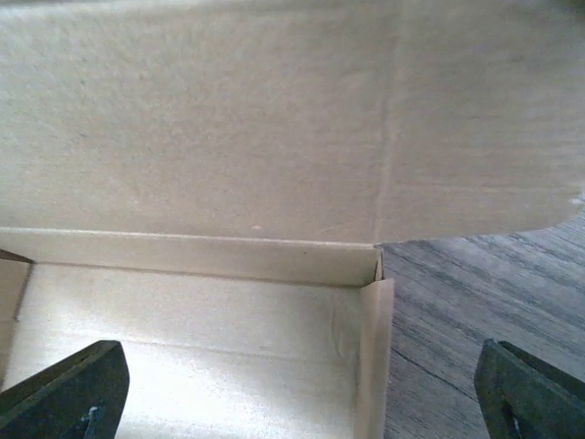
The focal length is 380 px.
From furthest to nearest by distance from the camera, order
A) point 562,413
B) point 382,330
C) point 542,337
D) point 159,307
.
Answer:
point 159,307
point 542,337
point 382,330
point 562,413

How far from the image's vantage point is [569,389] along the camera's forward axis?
0.068 meters

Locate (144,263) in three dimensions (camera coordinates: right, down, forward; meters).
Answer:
(-0.068, 0.021, 0.177)

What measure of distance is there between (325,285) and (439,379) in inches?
2.39

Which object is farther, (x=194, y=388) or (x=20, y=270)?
(x=20, y=270)

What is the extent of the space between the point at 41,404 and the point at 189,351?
0.109m

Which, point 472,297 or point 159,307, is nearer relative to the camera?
point 472,297

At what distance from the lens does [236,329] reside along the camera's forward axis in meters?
0.174

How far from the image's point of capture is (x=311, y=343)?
0.167 metres

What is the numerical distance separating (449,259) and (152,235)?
0.123 metres

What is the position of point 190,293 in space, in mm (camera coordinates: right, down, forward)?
(-48, 35, 181)

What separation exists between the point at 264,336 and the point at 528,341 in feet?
0.362

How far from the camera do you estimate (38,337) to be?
18.8 cm

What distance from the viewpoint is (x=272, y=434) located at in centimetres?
16.0

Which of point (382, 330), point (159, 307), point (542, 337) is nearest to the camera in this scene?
point (382, 330)

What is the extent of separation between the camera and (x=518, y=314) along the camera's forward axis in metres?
0.156

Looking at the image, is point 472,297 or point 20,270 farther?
point 20,270

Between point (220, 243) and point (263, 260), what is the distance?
0.021 meters

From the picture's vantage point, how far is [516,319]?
0.156 metres

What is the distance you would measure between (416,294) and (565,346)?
6.1 cm

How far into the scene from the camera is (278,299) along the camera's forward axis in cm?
17.4

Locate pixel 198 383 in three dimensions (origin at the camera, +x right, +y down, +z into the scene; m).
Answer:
(-0.042, 0.074, 0.170)

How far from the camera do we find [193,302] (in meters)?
0.180
